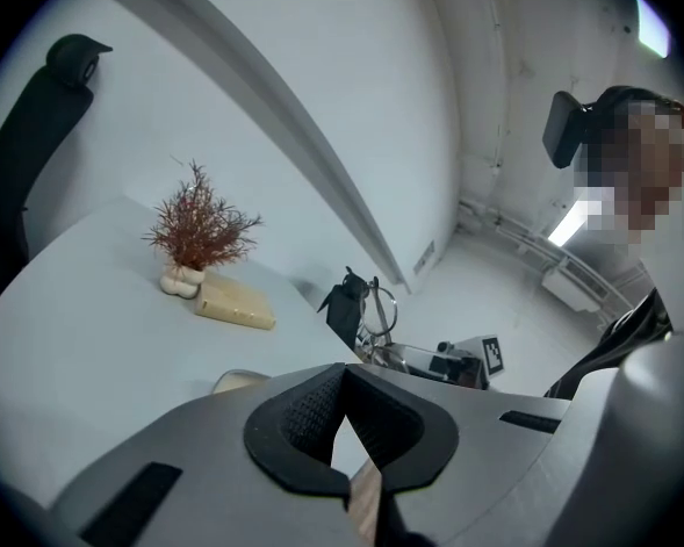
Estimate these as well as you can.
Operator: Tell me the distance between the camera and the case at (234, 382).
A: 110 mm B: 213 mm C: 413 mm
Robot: B
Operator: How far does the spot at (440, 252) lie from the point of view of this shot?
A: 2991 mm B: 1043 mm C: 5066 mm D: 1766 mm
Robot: A
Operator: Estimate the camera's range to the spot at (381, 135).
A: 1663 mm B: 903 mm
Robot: B
